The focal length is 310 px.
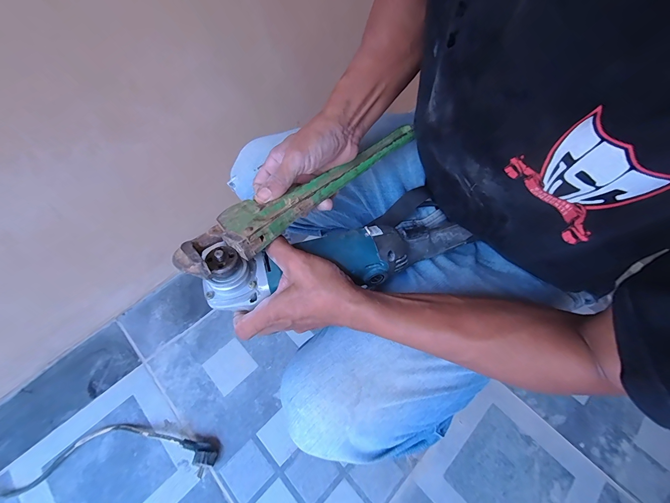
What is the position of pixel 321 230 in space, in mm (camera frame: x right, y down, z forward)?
(-22, -34, 497)

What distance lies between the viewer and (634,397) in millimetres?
168

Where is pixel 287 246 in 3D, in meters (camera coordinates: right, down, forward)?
(-0.046, -0.005, 0.300)

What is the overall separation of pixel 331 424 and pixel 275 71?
65.4 centimetres

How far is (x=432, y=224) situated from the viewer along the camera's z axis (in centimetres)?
41.6

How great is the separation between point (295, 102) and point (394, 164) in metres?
0.376

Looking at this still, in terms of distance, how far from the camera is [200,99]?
0.579 metres

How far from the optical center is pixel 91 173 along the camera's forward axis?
508mm

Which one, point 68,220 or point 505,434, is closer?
point 68,220

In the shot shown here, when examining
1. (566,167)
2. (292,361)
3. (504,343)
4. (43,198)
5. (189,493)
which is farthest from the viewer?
(189,493)

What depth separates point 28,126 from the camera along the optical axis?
41.2 centimetres

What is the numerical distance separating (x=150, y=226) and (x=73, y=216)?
134mm

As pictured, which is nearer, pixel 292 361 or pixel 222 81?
pixel 292 361

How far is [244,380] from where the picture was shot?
2.066 feet

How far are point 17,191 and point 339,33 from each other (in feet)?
2.086

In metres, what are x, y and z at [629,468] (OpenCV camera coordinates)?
(0.536, 0.395, 0.559)

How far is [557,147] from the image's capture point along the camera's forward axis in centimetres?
19.5

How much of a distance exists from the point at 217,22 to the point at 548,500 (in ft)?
3.277

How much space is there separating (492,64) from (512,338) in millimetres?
213

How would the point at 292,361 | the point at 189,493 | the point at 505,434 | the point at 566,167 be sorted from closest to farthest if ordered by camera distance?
the point at 566,167
the point at 292,361
the point at 189,493
the point at 505,434

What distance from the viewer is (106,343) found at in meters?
0.667

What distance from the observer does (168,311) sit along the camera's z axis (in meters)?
0.705
